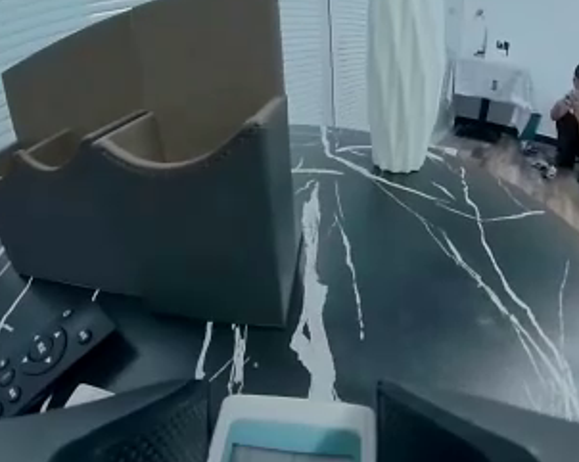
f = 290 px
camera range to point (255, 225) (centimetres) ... 12
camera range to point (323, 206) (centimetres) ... 25
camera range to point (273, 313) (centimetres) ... 14
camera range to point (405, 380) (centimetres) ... 12
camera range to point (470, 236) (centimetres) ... 20
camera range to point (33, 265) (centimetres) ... 19
